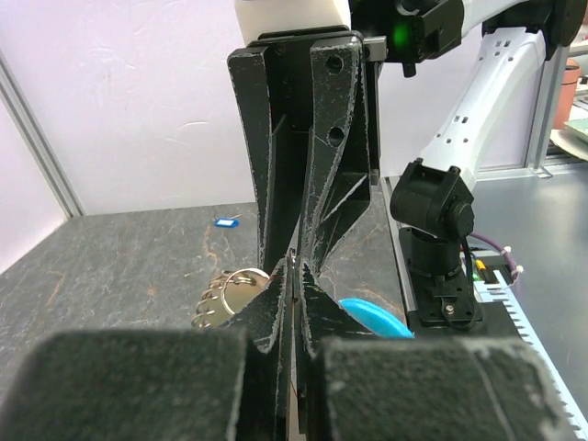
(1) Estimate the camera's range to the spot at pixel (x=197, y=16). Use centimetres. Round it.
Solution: 63 cm.
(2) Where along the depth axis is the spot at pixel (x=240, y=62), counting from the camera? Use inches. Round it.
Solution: 7 in.
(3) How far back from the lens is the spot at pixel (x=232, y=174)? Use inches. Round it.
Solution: 31 in.
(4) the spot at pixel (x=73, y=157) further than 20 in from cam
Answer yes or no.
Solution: Yes.
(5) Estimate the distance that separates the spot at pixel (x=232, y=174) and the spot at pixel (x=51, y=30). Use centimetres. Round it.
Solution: 42 cm.
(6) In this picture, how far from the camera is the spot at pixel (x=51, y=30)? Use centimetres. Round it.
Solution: 66 cm.
